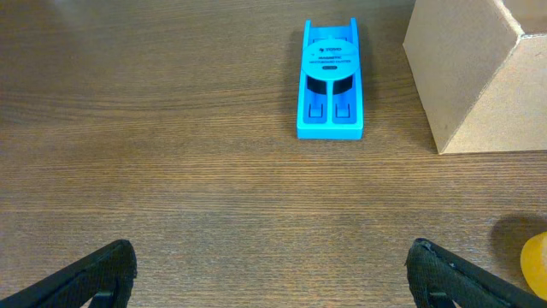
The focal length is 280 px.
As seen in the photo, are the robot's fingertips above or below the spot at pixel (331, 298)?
above
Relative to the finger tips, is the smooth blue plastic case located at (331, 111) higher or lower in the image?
higher
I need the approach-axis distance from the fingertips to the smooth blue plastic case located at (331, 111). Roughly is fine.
15 centimetres
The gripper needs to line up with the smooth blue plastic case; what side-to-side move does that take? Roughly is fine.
right 5 centimetres
